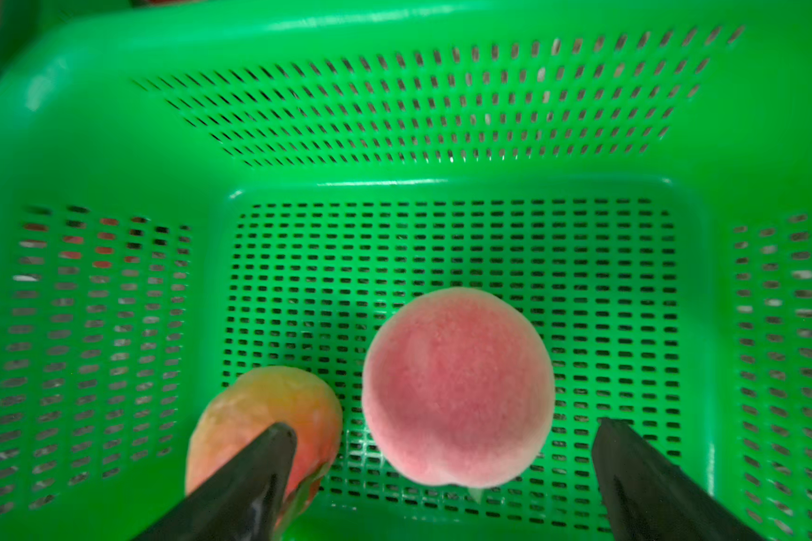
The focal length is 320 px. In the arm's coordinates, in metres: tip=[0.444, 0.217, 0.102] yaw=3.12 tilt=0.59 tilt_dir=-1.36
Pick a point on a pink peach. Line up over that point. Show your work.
Pink peach: at (458, 388)
Where the gripper would land: (454, 419)
Error right in the picture: about 0.001 m
Error up in the picture: about 0.010 m
Picture right, in the arm's axes = (cos(yaw), sin(yaw)) = (cos(3.12), sin(3.12)) = (-1.000, 0.022)
Picture up, in the arm's axes = (-sin(yaw), cos(yaw)) = (-0.022, -1.000)
Move = error right * picture right + error up * picture up = 0.001 * (-1.000, 0.022) + 0.010 * (-0.022, -1.000) = (-0.001, -0.010) m
Goal = tip + move = (0.444, 0.217) + (-0.001, -0.010) = (0.443, 0.207) m
Length of the move = sqrt((-0.001)^2 + (-0.010)^2) = 0.010 m
Lined up to begin with (within 0.02 m)? 0.010 < 0.02, so yes
